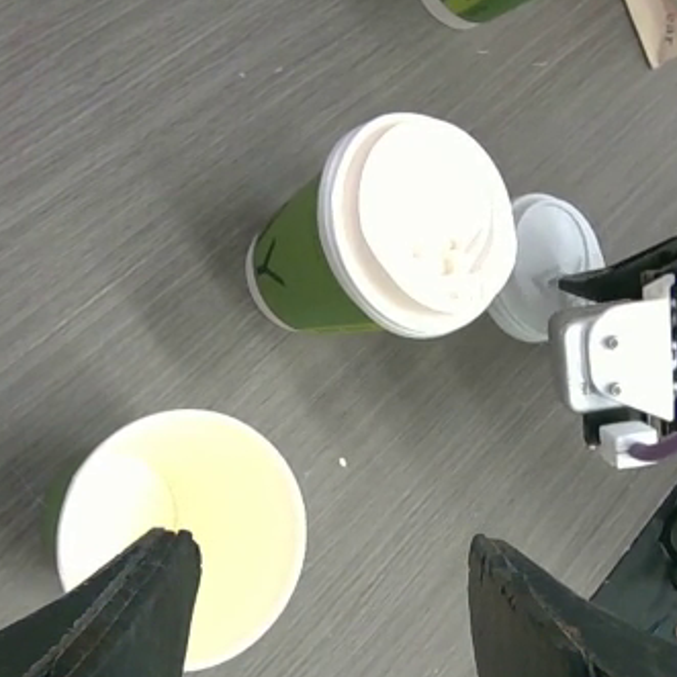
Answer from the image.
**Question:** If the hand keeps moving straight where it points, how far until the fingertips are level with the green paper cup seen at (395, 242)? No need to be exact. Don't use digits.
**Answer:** Seventeen centimetres

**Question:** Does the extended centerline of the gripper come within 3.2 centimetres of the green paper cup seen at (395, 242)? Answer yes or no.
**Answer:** No

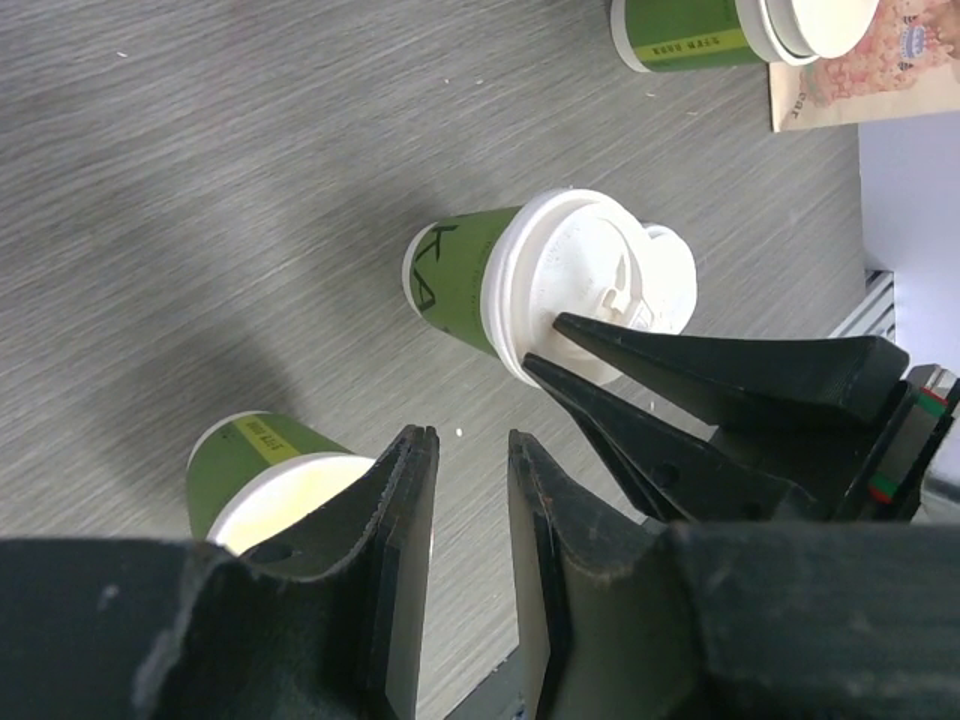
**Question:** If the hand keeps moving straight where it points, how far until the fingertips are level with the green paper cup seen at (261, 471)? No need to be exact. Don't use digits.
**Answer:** Two centimetres

